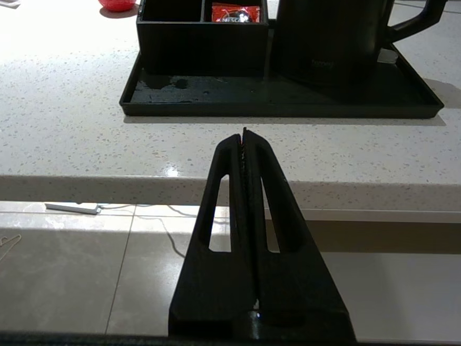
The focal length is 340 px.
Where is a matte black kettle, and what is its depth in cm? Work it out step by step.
Position in the image: (333, 32)
Opposite edges: (276, 25), (431, 25)
Size in pixels = 431 - 276 = 155 px
Real size ≈ 17.6 cm
Distance from the camera = focal length × real size / size in pixels = 340 × 17.6 / 155 = 38.6 cm
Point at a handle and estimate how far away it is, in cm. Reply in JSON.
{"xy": [415, 25], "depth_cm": 39.3}
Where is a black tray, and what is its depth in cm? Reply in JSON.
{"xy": [392, 96], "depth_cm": 39.8}
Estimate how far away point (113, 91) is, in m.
0.41
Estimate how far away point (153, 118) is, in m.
0.37
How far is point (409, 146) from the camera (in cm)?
34.5
